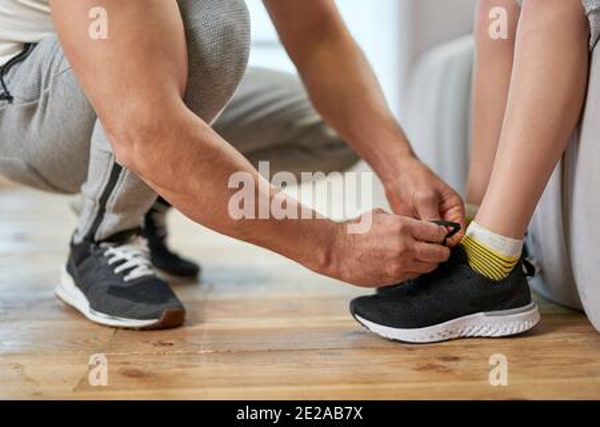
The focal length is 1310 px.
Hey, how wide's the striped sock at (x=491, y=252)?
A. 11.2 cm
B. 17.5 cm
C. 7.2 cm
C
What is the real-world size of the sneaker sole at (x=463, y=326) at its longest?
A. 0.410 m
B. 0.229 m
B
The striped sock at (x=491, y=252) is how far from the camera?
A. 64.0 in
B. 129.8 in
A
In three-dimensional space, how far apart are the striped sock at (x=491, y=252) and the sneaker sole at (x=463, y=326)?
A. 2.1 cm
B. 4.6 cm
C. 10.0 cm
C
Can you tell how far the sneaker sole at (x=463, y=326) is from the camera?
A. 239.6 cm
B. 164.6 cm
B
